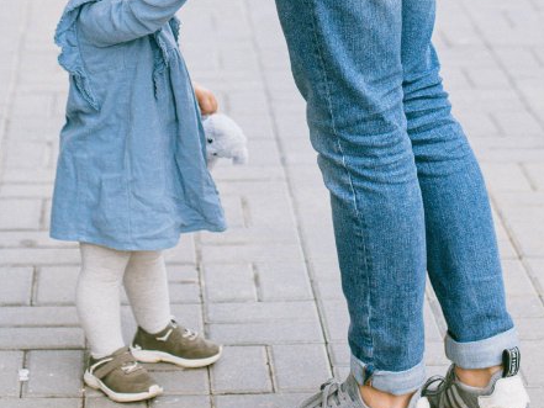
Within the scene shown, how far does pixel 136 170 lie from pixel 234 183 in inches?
53.7

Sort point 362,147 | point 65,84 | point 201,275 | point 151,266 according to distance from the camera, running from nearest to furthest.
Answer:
point 362,147 → point 151,266 → point 201,275 → point 65,84

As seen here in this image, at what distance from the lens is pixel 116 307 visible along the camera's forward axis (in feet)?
10.0

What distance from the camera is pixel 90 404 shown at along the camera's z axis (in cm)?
302

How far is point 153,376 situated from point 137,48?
83cm

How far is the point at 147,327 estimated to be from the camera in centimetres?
316

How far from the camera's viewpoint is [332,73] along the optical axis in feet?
8.11

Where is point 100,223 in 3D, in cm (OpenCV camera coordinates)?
(-38, 4, 288)

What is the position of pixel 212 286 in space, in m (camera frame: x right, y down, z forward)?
(-0.16, 0.23, 3.56)

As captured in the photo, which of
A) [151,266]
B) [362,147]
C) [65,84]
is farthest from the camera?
[65,84]

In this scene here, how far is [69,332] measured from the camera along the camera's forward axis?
3337mm

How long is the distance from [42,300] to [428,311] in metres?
1.03

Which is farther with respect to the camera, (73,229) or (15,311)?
(15,311)

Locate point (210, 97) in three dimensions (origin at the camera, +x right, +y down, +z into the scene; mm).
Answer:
(-142, -245, 2994)

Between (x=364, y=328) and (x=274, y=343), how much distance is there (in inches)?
24.5

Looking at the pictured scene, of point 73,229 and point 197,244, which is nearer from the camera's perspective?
point 73,229

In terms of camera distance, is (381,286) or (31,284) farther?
(31,284)

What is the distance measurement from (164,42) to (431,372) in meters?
1.05

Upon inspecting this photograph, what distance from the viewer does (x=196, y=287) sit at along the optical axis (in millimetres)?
3553

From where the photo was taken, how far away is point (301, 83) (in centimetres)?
258

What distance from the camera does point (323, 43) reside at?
8.03 feet

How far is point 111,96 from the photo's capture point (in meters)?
2.79

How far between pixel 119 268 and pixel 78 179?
0.84 ft
